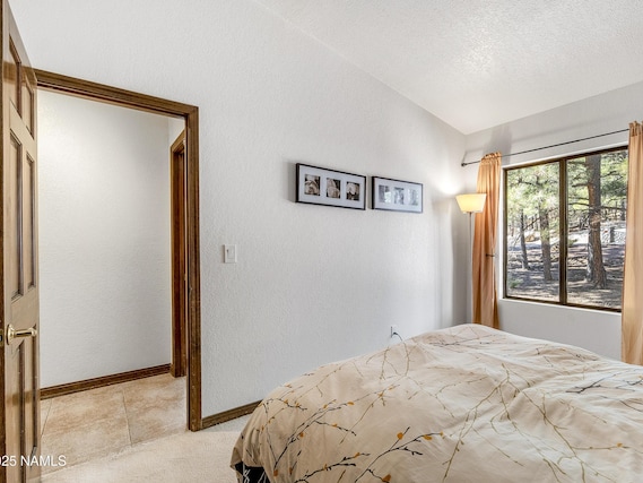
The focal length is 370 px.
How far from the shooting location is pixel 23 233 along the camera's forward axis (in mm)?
1536

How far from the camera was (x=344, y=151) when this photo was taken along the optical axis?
3122 mm

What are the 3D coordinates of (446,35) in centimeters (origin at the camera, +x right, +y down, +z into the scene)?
(88, -144, 257)

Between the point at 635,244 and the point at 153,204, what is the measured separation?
4095mm

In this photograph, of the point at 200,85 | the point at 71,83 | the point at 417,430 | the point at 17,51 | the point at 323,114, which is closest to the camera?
the point at 417,430

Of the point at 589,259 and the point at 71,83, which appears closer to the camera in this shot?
the point at 71,83

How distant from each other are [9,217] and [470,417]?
5.10 feet

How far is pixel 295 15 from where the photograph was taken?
268 cm

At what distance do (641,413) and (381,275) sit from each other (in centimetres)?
232

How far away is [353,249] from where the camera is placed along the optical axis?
10.4 feet

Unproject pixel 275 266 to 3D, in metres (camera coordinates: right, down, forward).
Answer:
(-0.33, 0.18, 2.73)

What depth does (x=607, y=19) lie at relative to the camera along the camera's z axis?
2.22m

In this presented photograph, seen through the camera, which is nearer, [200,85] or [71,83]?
[71,83]

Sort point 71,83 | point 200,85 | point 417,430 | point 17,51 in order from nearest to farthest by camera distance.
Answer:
point 417,430
point 17,51
point 71,83
point 200,85

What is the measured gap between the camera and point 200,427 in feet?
7.85

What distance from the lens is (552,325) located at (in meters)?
3.35

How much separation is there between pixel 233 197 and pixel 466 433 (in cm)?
199

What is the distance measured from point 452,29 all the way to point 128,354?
3.71 meters

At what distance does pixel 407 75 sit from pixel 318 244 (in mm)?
1660

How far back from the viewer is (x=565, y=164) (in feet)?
10.9

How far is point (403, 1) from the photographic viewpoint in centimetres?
233

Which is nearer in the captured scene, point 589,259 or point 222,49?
point 222,49

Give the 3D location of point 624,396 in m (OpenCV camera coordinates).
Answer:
(1.03, 0.53, 1.22)
